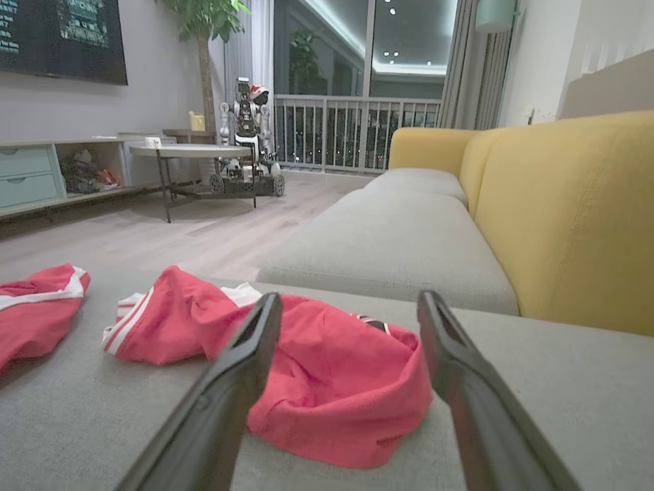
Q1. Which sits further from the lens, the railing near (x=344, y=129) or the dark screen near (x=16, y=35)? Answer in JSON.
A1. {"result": "railing"}

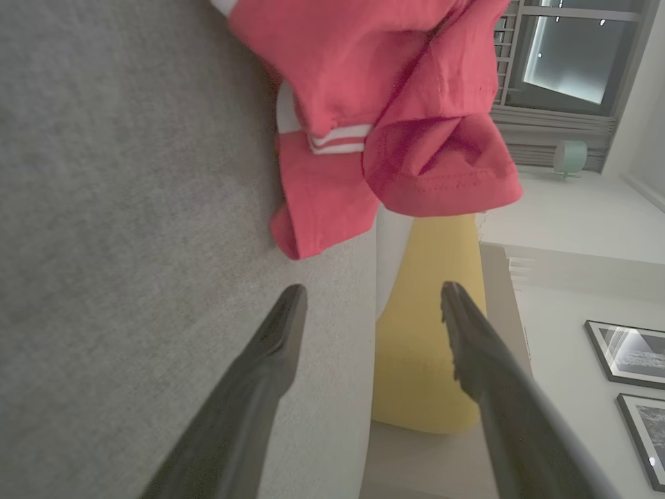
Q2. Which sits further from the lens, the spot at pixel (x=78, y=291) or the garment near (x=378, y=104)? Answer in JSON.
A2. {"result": "garment near (x=378, y=104)"}

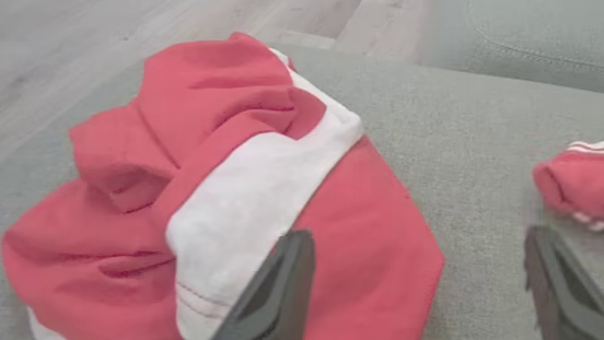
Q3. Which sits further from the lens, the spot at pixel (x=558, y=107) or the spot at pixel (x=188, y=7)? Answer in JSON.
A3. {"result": "spot at pixel (x=188, y=7)"}

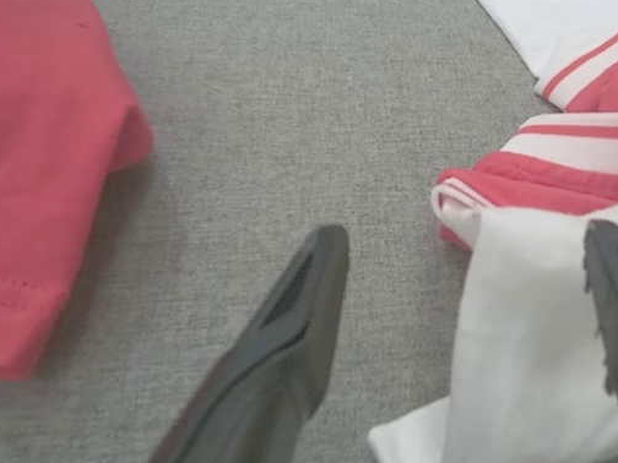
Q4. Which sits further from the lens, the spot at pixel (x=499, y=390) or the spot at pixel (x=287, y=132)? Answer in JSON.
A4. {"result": "spot at pixel (x=287, y=132)"}

